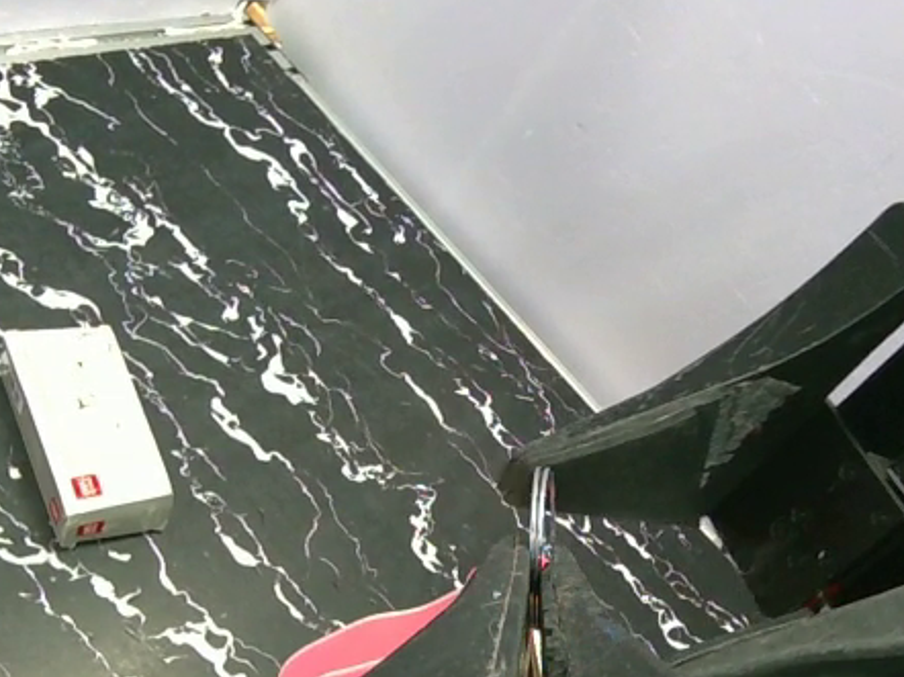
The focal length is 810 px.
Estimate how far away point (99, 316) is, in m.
0.489
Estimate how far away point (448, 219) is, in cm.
75.6
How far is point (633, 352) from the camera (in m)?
0.733
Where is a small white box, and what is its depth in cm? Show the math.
Location: (101, 477)
Edges: (53, 329), (121, 535)
Apparent size = √((121 - 53)² + (535 - 329)²) = 217 px
Real size ≈ 11.8 cm
Distance from the camera = focal length × real size / apparent size = 810 × 11.8 / 217 = 44.0 cm
